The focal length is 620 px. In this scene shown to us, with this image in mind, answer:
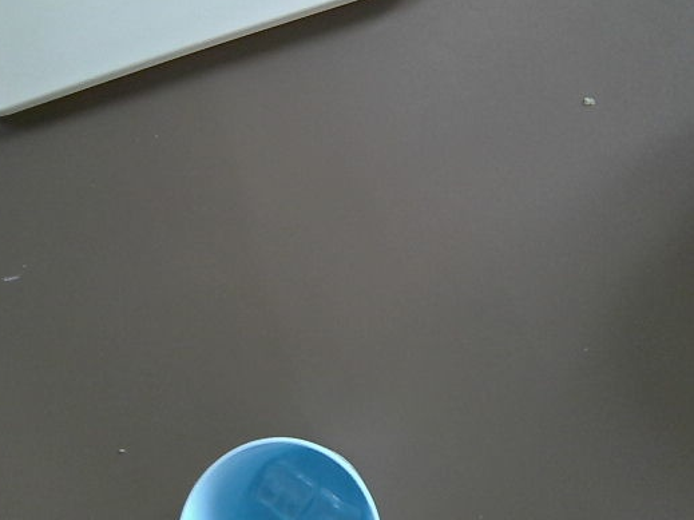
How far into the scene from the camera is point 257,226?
340 millimetres

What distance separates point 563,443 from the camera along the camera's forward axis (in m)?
0.302

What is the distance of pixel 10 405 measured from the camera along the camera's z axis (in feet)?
1.086

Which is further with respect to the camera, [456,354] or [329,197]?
[329,197]

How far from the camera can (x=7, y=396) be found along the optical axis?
332mm

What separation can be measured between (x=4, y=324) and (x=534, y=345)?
28.6cm

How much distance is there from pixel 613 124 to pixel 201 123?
9.00 inches

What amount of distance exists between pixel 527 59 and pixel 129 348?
27.1 centimetres

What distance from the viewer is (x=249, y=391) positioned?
1.053 ft

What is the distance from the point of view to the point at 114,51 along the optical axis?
370 millimetres

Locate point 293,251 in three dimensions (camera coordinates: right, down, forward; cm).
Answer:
(-2.9, -0.4, 33.6)

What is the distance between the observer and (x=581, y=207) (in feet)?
1.073

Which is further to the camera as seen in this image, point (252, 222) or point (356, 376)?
point (252, 222)

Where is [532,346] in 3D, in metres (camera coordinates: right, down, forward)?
(0.094, 0.044, 0.313)

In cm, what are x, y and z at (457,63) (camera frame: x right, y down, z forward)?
(6.3, -11.1, 35.1)

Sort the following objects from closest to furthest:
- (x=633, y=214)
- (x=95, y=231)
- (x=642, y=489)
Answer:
1. (x=642, y=489)
2. (x=633, y=214)
3. (x=95, y=231)

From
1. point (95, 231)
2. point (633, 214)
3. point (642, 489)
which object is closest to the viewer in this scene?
point (642, 489)

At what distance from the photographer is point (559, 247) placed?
1.061 feet

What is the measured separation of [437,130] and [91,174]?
7.83 inches

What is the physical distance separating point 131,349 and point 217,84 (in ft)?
0.520

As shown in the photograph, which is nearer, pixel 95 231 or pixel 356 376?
pixel 356 376

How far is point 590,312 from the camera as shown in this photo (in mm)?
315

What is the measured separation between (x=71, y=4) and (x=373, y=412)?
0.304 m
